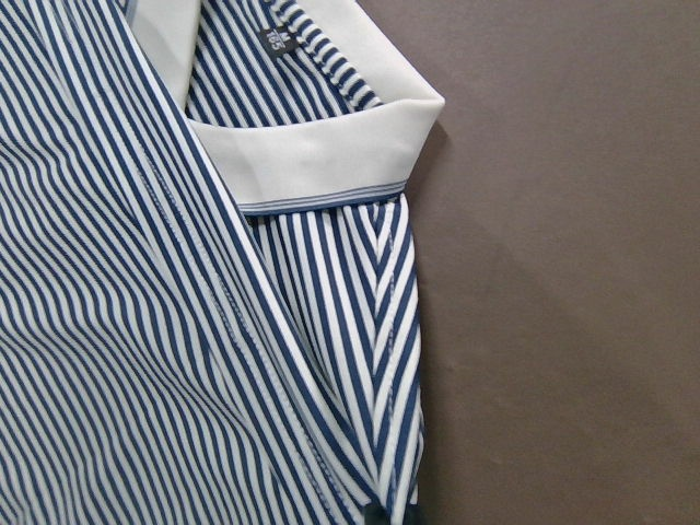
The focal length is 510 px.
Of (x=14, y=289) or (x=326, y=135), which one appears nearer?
(x=326, y=135)

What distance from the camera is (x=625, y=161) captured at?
194 millimetres

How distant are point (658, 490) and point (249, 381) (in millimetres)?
159

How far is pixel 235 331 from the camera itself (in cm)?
21.0

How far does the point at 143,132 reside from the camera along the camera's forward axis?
22.3cm

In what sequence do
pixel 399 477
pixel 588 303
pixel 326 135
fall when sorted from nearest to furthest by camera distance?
pixel 399 477 < pixel 588 303 < pixel 326 135

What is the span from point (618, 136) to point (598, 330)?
75mm

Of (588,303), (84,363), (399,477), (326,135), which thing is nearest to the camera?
(399,477)

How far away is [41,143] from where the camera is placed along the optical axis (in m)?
0.248

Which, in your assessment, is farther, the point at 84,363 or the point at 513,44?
the point at 84,363

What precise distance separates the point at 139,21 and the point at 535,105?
0.589 ft

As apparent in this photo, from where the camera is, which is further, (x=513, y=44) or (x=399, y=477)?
(x=513, y=44)

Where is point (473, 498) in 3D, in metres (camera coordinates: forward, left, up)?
(0.196, -0.047, -0.092)

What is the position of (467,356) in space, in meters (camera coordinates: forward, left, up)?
(0.201, -0.046, -0.038)

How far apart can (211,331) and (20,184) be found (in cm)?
13.3

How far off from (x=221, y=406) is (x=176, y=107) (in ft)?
0.432

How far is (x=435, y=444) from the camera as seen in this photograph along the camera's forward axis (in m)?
0.202

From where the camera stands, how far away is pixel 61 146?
24.2 centimetres

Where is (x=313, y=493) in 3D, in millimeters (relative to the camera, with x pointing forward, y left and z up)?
(194, 15, -90)

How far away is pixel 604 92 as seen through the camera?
198 mm

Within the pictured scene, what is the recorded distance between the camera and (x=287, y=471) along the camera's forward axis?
0.662 ft

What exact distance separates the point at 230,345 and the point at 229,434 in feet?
0.136

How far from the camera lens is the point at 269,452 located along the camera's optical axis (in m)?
0.207
